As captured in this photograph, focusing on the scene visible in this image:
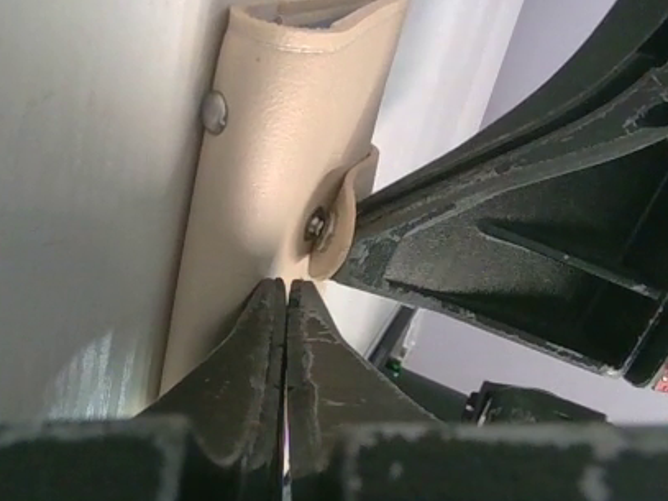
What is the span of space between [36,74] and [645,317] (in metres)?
0.15

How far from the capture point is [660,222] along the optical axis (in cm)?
17.8

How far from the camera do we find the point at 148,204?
109 mm

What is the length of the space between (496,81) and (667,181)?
20.69 inches

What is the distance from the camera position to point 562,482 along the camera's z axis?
0.03 m

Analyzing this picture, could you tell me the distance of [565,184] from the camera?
0.17 m

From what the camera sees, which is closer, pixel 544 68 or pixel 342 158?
pixel 342 158

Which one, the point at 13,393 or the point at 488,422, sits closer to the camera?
the point at 13,393

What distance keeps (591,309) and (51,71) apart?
0.15m

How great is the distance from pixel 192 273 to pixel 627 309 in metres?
0.11

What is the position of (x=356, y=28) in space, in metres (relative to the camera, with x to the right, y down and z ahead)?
(0.004, -0.041, 0.130)

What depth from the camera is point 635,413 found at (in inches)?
29.31

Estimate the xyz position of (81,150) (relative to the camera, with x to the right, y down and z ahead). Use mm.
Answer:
(-32, -13, 86)

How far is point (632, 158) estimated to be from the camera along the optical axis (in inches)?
6.82

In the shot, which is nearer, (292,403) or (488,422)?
(292,403)

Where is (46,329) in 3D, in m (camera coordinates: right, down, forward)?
(-0.039, 0.011, 0.094)

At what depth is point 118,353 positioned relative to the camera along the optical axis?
11.8 cm

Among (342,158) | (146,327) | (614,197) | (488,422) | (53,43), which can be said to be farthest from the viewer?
(488,422)

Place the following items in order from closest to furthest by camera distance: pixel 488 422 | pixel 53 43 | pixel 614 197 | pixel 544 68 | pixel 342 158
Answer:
1. pixel 53 43
2. pixel 342 158
3. pixel 614 197
4. pixel 488 422
5. pixel 544 68

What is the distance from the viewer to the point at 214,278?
129 millimetres

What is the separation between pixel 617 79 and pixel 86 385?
5.59 inches

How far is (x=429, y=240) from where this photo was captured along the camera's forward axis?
6.63 inches

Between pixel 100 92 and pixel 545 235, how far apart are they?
0.12 metres
